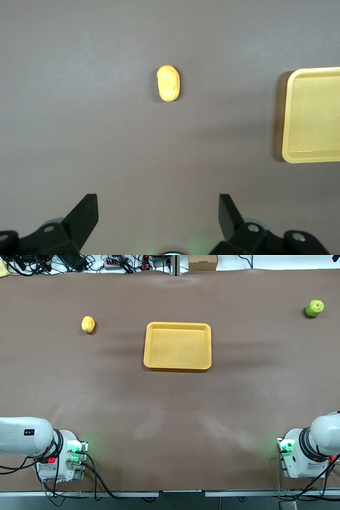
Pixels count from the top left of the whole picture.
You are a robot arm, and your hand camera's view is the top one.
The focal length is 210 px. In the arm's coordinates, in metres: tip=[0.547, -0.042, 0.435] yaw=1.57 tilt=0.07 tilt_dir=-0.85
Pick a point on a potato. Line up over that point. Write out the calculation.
Potato: at (168, 84)
Where the gripper would land: (175, 131)
Error right in the picture ≈ -0.011 m
Error up in the picture ≈ 0.129 m
Picture right, in the arm's axes = (cos(yaw), sin(yaw)) = (cos(1.57), sin(1.57)) = (0.001, 1.000)
Picture up, in the arm's axes = (-sin(yaw), cos(yaw)) = (-1.000, 0.001)
Move = error right × picture right + error up × picture up = -0.011 × (0.001, 1.000) + 0.129 × (-1.000, 0.001) = (-0.129, -0.011) m
New position = tip + move = (0.547, -0.042) + (-0.129, -0.011) = (0.418, -0.053) m
Length of the move = √((-0.129)² + (-0.011)²) = 0.129 m
Lined up already (within 0.02 m)? 0.129 ≥ 0.02, so no
